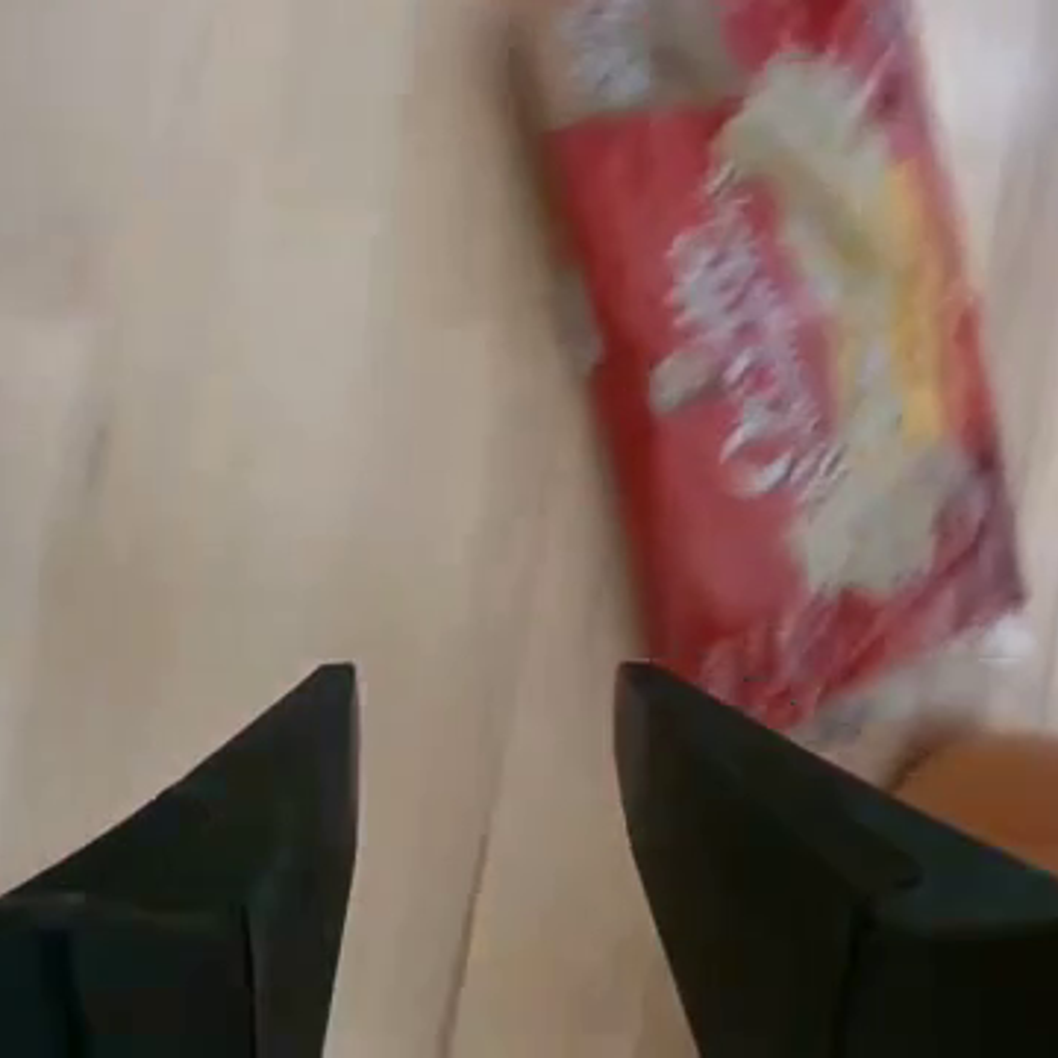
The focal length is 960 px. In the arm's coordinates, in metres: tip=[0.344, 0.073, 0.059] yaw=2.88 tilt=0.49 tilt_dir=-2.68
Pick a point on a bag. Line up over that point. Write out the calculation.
Bag: at (812, 351)
Going straight down, the gripper lands at: (329, 617)
Gap right in the image ~ 0.102 m
Gap up in the image ~ 0.053 m
Image right, in the arm's axes = (cos(yaw), sin(yaw)) = (cos(2.88), sin(2.88)) = (-0.966, 0.259)
Image up, in the arm's axes = (-sin(yaw), cos(yaw)) = (-0.259, -0.966)
Move = gap right * image right + gap up * image up = 0.102 * (-0.966, 0.259) + 0.053 * (-0.259, -0.966) = (-0.112, -0.025) m
Target = tip + move = (0.344, 0.073) + (-0.112, -0.025) = (0.232, 0.048) m
Distance to move = sqrt((-0.112)**2 + (-0.025)**2) = 0.115 m
Lined up already (within 0.02 m)? 0.115 >= 0.02, so no
